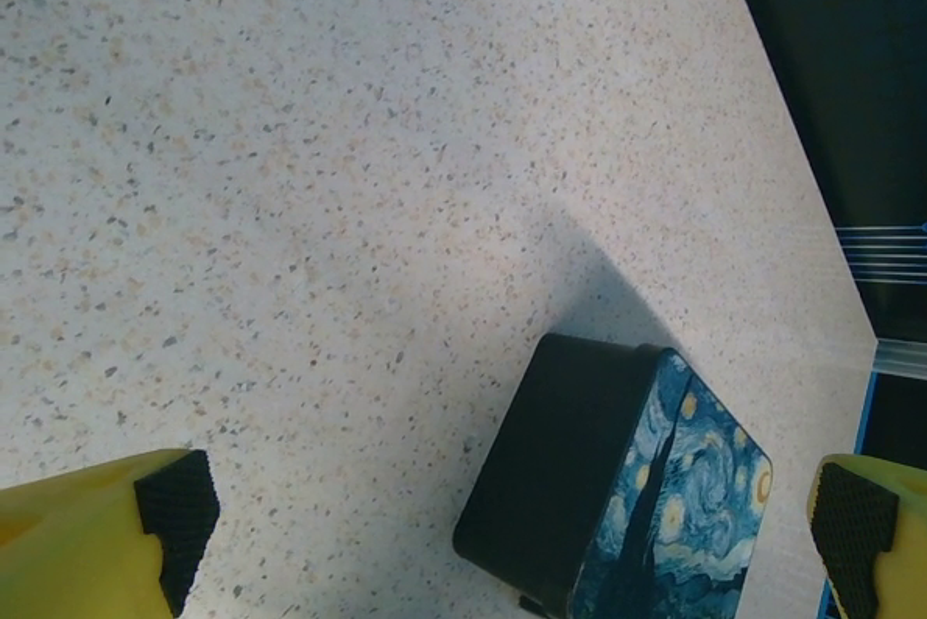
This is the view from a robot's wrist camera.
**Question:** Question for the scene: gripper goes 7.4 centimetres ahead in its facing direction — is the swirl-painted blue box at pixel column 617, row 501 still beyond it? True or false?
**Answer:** true

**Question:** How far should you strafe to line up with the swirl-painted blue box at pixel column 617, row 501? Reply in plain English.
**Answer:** The sideways correction needed to align the end effector with the swirl-painted blue box at pixel column 617, row 501 is 4.8 centimetres to the right.

